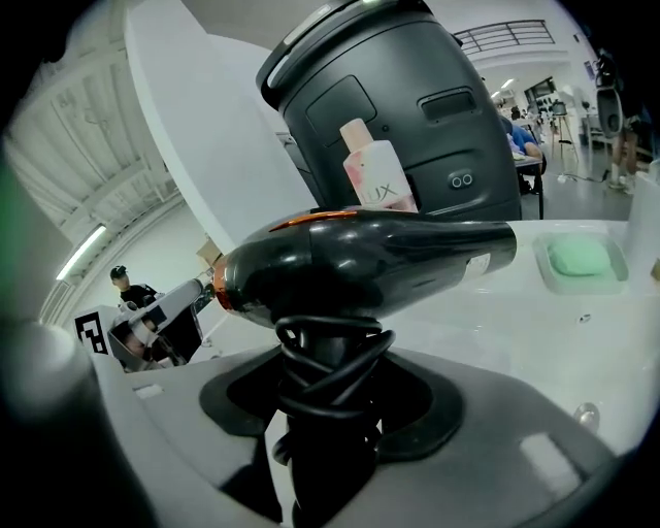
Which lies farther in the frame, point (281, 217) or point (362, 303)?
point (281, 217)

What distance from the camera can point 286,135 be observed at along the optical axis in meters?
0.662

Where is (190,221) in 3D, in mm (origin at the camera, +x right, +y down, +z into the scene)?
(-3135, -1046, 2762)

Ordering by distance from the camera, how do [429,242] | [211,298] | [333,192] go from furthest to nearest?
1. [211,298]
2. [333,192]
3. [429,242]

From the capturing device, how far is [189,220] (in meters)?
2.742

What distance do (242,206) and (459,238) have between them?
339 millimetres

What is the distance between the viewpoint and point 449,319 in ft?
0.691

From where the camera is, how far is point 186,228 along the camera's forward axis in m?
2.703

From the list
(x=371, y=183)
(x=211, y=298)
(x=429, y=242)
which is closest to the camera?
(x=429, y=242)

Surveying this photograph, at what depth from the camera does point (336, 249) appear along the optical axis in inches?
2.87

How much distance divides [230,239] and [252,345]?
34.8cm

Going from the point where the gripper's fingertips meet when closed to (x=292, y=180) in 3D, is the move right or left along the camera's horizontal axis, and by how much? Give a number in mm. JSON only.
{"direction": "left", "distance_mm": 85}

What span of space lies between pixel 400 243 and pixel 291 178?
0.375 meters

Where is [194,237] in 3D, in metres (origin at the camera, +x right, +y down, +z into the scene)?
(-3.024, -0.668, 2.835)

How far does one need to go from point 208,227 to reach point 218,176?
0.470 ft

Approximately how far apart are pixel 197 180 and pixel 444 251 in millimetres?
371

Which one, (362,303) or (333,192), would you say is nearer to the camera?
(362,303)

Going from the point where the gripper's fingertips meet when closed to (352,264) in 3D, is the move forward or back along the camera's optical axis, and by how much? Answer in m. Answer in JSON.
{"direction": "back", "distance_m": 0.034}

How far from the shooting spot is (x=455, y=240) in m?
0.070

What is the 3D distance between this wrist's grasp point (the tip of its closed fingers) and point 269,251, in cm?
7.2

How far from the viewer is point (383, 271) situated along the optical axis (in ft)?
0.244

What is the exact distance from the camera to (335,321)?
0.080 meters

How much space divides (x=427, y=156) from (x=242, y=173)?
391 millimetres

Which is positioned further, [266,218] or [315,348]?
[266,218]

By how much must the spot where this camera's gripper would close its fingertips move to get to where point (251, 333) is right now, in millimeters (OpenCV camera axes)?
(-236, 154, 330)

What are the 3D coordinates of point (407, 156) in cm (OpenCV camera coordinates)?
(17.1, -24.0, 27.4)

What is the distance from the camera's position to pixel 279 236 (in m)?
0.080
